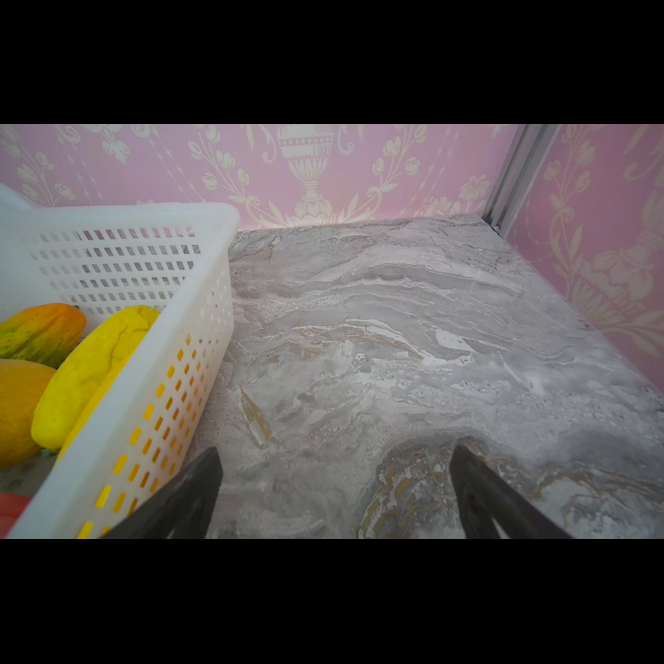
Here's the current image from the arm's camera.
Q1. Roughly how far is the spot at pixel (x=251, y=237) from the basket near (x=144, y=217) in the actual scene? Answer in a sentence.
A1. The distance of the spot at pixel (x=251, y=237) from the basket near (x=144, y=217) is about 7.1 in.

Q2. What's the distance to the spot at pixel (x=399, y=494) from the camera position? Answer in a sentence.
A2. The depth of the spot at pixel (x=399, y=494) is 5.8 in.

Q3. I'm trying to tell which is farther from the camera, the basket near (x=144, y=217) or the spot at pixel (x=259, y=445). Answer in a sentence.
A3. Of the two, the basket near (x=144, y=217) and the spot at pixel (x=259, y=445), the farther is the basket near (x=144, y=217).

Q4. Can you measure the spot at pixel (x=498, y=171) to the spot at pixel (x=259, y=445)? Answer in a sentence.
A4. The distance separating the spot at pixel (x=498, y=171) and the spot at pixel (x=259, y=445) is roughly 19.7 in.

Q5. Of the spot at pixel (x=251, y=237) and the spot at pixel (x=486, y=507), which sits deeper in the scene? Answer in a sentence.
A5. Out of the spot at pixel (x=251, y=237) and the spot at pixel (x=486, y=507), the one further from the camera is the spot at pixel (x=251, y=237).

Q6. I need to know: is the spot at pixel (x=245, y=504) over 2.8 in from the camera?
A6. yes

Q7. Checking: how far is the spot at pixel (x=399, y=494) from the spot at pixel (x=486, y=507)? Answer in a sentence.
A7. As the crow flies, the spot at pixel (x=399, y=494) to the spot at pixel (x=486, y=507) is 3.5 in.

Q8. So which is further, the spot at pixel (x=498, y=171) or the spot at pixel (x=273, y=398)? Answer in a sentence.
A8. Of the spot at pixel (x=498, y=171) and the spot at pixel (x=273, y=398), the more distant from the viewpoint is the spot at pixel (x=498, y=171).

